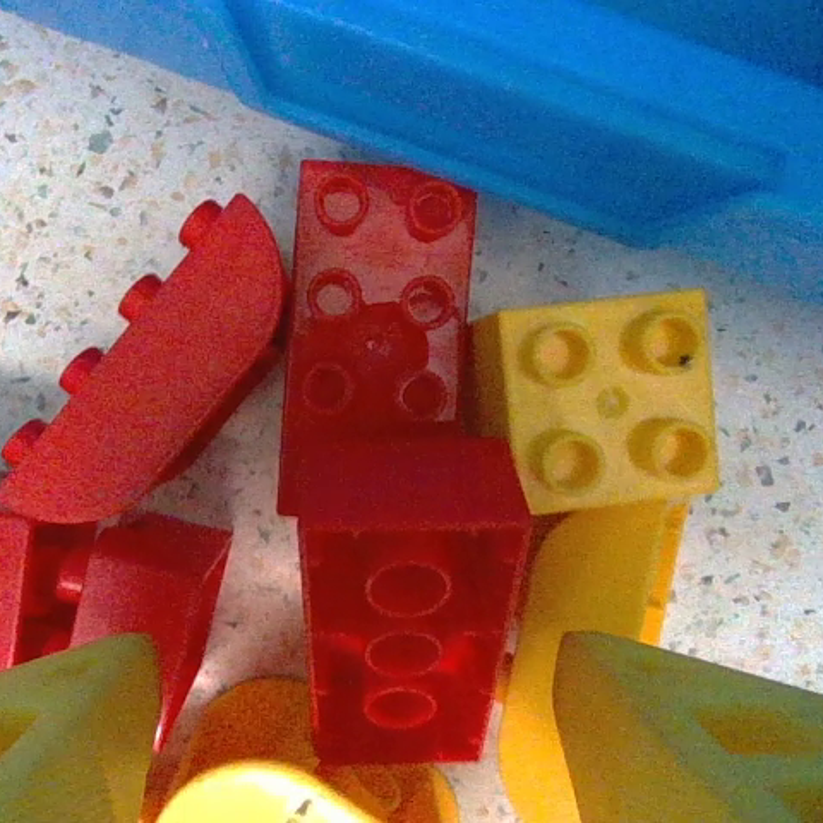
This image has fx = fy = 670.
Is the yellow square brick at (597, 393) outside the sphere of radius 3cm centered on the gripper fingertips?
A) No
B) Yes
B

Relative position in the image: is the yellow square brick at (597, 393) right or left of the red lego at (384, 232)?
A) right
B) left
A

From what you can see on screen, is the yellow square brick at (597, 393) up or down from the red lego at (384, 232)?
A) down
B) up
A

